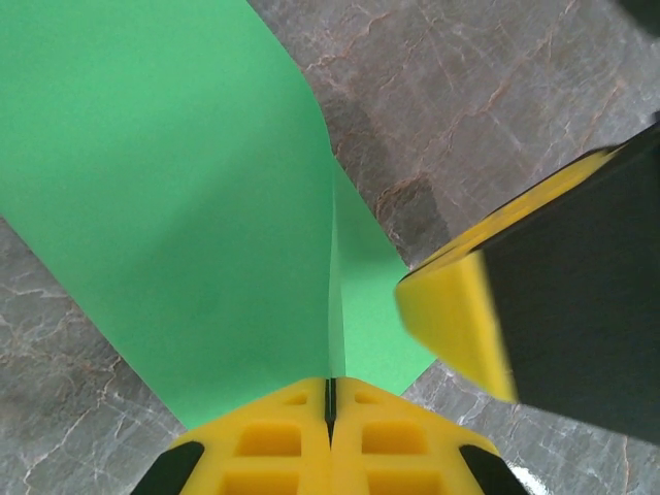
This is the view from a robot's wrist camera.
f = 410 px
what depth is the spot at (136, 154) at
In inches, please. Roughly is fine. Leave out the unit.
5
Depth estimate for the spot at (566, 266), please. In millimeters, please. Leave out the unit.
77
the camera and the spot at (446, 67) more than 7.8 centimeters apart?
yes
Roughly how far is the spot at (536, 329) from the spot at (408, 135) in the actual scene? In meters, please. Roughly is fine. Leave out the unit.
0.10
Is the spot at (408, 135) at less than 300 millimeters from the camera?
yes
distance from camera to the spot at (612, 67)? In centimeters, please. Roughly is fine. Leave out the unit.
21
